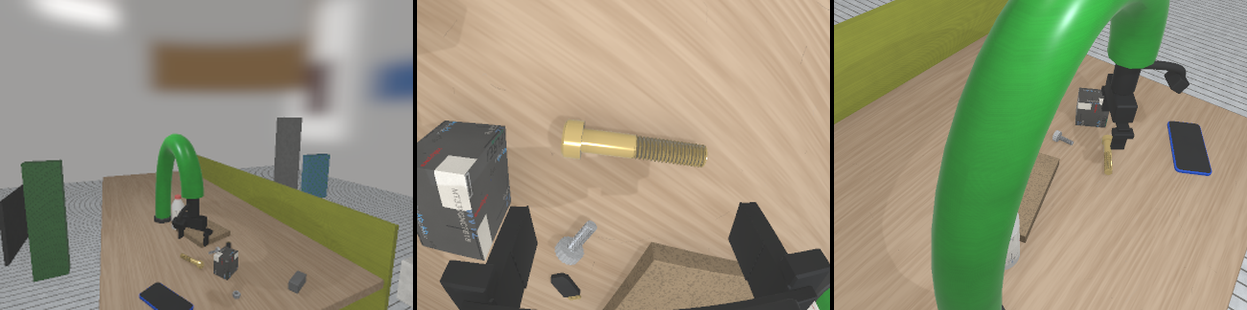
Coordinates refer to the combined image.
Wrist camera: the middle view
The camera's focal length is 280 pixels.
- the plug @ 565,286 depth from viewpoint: 25.7 centimeters.
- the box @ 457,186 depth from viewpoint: 12.6 centimeters.
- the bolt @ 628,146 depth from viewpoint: 17.0 centimeters.
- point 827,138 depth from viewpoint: 19.2 centimeters.
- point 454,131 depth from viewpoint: 16.3 centimeters.
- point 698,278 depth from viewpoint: 23.2 centimeters.
